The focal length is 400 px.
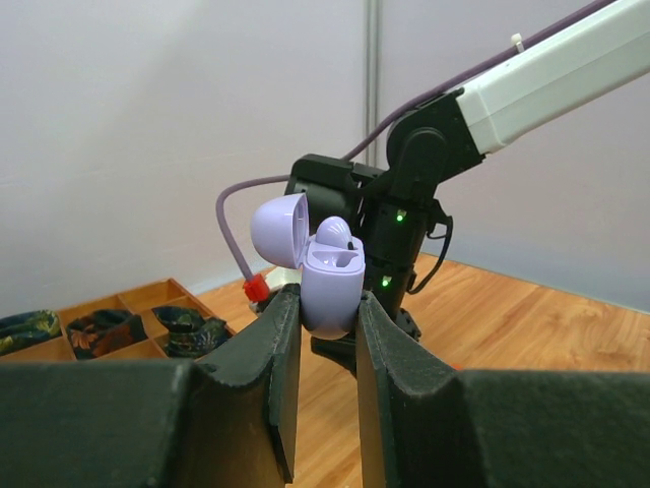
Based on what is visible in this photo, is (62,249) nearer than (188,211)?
Yes

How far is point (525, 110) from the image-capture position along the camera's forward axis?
0.933ft

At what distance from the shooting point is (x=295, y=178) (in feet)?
1.091

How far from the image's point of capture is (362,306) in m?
0.123

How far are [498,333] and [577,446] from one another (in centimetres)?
61.0

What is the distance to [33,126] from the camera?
1.710ft

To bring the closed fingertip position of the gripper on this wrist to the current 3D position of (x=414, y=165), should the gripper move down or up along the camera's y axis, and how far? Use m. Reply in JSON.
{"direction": "up", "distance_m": 0.081}

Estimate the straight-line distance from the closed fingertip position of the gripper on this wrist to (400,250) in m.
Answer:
0.191

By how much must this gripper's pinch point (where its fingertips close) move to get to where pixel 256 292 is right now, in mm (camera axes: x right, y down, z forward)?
(-65, 21, 200)

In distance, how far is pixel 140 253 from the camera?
664 mm

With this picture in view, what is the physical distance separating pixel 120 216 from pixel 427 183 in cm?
52.2

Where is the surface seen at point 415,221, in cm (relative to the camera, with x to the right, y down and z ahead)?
(6.9, -2.2, 32.5)

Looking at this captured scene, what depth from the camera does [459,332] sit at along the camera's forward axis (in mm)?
589

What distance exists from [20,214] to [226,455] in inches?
24.99

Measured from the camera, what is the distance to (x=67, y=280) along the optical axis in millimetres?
594

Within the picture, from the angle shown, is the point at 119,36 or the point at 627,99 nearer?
the point at 119,36

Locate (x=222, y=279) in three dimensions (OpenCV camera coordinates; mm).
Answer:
(-214, 62, 785)

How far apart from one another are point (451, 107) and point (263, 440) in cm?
27.7

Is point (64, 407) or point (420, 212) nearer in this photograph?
point (64, 407)

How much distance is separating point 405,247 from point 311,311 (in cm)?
21.7

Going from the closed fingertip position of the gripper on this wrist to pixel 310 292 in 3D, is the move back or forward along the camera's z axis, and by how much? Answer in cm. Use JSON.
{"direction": "back", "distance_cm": 2.6}

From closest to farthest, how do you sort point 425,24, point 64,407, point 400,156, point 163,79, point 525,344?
point 64,407, point 400,156, point 525,344, point 163,79, point 425,24

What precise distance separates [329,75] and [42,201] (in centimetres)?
60.6

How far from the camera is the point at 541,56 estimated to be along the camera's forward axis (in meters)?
0.272

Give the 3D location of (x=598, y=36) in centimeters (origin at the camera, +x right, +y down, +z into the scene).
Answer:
(18.0, -14.2, 26.4)

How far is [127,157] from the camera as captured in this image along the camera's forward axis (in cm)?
61.5

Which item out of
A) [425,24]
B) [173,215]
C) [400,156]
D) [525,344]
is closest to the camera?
[400,156]
